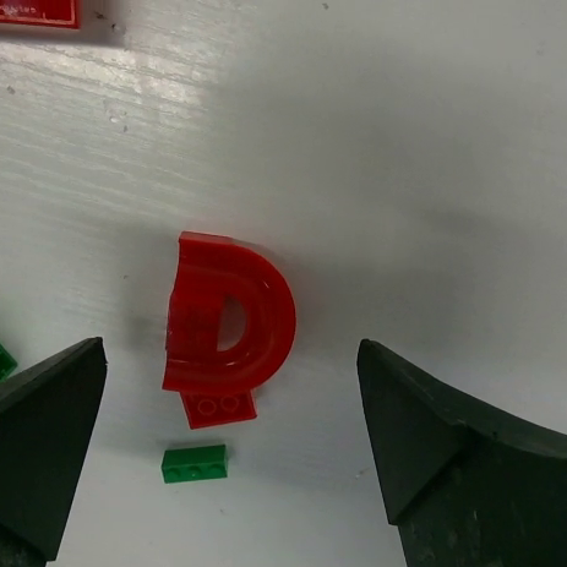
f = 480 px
[request] If I poke the tiny green brick at (195, 464) on its left side, will it slide toward the centre of the photo?
A: yes B: no
[reply] A: yes
[request] Which vertical edge of the picture, left or right, is nearest to the tiny green brick at (195, 464)?
A: right B: left
[reply] B: left
[request] In a largest-first ranking, would it be wrong to place the red D-shaped lego at (214, 379) ahead of the tiny green brick at (195, 464)?
A: yes B: no
[reply] B: no
[request] Which is less likely to get stuck when fed through a small hole, the red D-shaped lego at (214, 379) or the tiny green brick at (195, 464)?
A: the tiny green brick B: the red D-shaped lego
[reply] A: the tiny green brick
